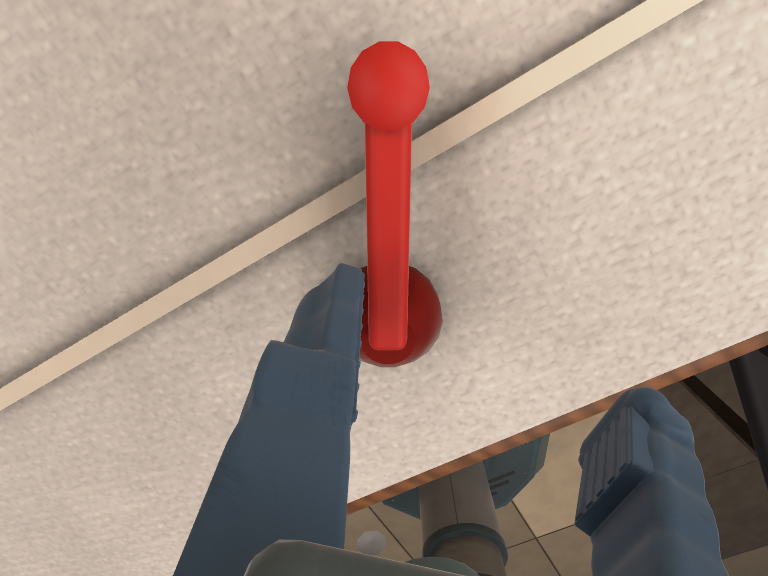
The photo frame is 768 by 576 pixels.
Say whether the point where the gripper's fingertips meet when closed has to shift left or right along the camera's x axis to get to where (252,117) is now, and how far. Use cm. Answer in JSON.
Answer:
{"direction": "left", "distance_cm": 4.4}

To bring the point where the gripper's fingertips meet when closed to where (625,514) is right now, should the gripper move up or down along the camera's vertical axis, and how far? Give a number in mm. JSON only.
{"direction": "down", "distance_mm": 49}

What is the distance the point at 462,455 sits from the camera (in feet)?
0.833

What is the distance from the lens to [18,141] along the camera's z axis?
0.183 meters

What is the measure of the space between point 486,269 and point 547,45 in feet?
0.311

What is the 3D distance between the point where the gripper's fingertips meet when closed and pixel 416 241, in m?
0.063

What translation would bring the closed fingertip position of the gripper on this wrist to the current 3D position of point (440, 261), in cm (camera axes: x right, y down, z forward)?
(3.8, -2.0, 5.3)

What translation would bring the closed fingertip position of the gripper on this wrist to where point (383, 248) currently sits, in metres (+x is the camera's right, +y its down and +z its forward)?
(0.011, -0.022, 0.008)

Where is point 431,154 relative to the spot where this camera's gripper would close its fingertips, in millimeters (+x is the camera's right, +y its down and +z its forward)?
(31, -63, 26)

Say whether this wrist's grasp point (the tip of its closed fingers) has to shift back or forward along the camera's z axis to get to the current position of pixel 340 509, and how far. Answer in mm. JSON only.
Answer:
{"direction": "back", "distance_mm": 88}

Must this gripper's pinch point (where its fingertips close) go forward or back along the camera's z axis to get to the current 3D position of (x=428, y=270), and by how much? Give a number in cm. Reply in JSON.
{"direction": "forward", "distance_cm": 5.5}

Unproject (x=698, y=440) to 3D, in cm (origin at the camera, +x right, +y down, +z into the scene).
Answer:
(93.9, 45.5, 127.8)

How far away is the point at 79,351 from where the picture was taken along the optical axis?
8.56 inches

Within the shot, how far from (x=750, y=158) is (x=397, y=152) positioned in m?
0.157

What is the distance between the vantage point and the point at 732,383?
46.96 inches

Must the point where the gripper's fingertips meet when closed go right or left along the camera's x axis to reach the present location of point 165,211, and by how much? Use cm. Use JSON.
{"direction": "left", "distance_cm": 8.8}

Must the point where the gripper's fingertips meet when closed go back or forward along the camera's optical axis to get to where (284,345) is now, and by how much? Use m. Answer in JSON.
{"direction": "back", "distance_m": 0.059}

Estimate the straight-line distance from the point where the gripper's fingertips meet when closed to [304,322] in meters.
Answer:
0.034

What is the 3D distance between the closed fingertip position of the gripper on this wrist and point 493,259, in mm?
85

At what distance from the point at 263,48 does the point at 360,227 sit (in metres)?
0.081
